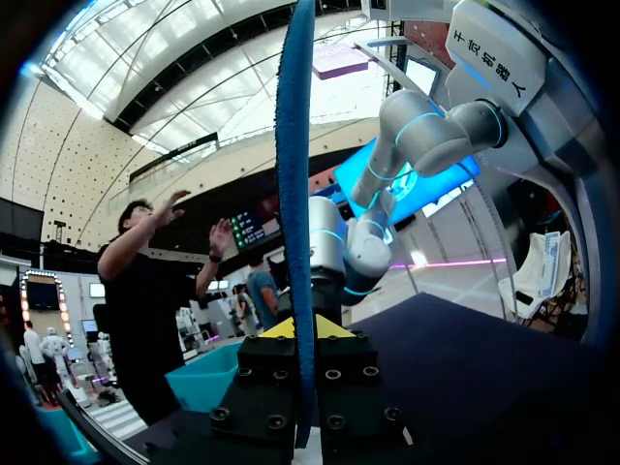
Input: Tell me the distance from the viewpoint to point <386, 95>. Use feet.
Output: 14
Input: What depth does the camera see point <448, 107> at in feet?
Output: 6
Input: How far apart, point to point, are point <251, 153> and point <254, 233> in feet?
Output: 10
Input: Where along the depth axis is point <251, 153>, counting from the camera in feet?
Output: 19
Input: What's the distance to point <237, 116> from the camera position in feet?
Output: 15
Input: Which object has the greater depth, point <210, 384> or point <325, 294>?
Output: point <210, 384>
Input: What's the distance to point <254, 233> from the camera position in feet?
Output: 24
